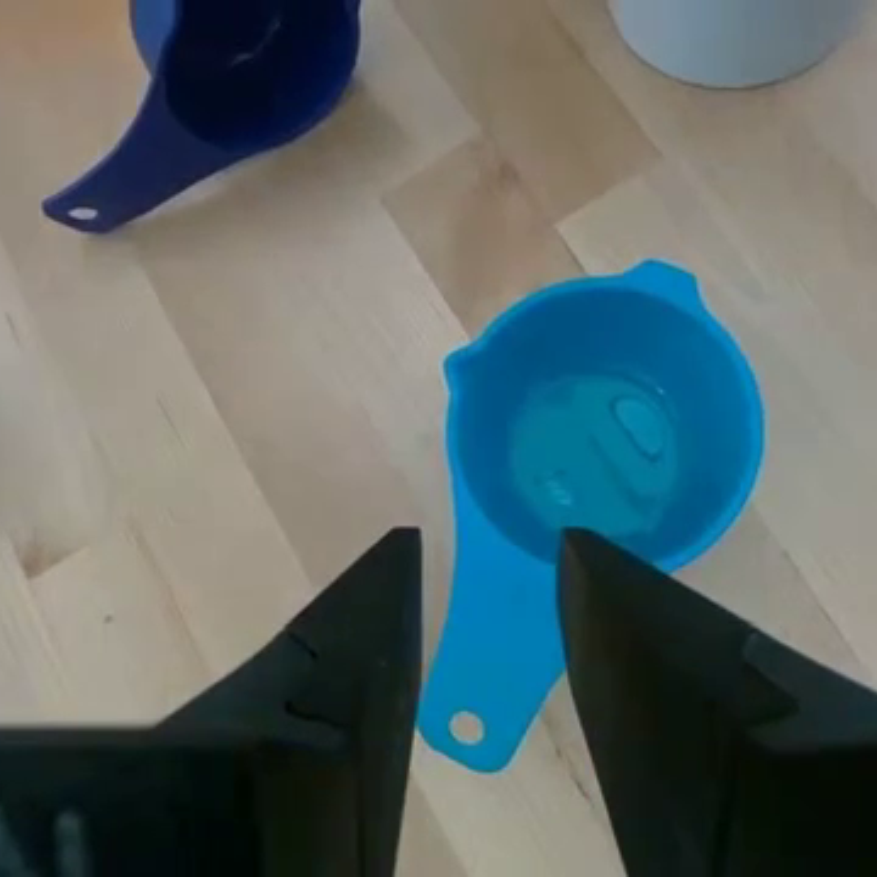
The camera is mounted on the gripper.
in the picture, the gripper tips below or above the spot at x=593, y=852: Above
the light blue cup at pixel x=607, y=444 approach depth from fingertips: 156 millimetres
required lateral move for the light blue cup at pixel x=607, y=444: Right
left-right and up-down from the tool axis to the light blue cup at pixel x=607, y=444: Right 51 millimetres, down 41 millimetres
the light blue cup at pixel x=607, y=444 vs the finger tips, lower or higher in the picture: Higher
